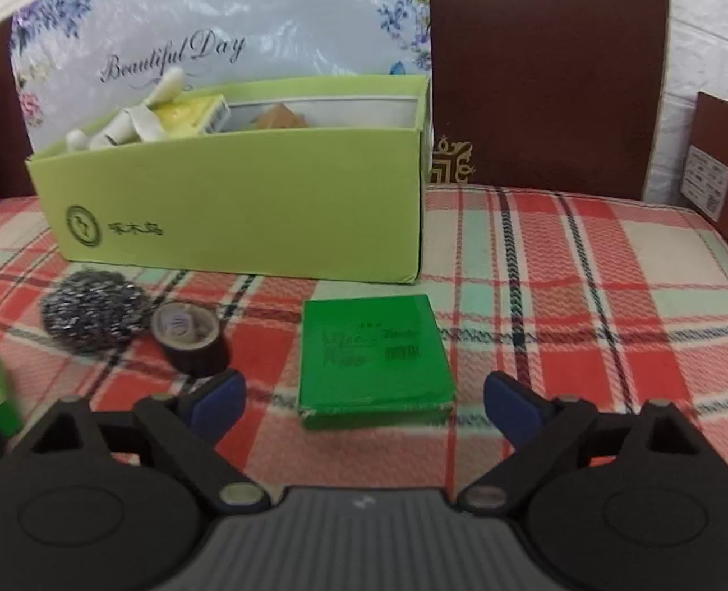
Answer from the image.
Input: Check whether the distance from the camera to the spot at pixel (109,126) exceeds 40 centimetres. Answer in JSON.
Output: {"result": false}
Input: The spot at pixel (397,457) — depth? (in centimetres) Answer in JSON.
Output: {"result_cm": 15.4}
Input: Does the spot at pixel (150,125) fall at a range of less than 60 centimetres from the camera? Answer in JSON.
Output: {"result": true}
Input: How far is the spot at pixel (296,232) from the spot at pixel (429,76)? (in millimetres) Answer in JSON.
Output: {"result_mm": 184}
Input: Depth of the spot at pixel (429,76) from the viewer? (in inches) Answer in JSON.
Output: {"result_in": 11.7}
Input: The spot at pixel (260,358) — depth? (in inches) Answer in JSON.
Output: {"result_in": 7.7}
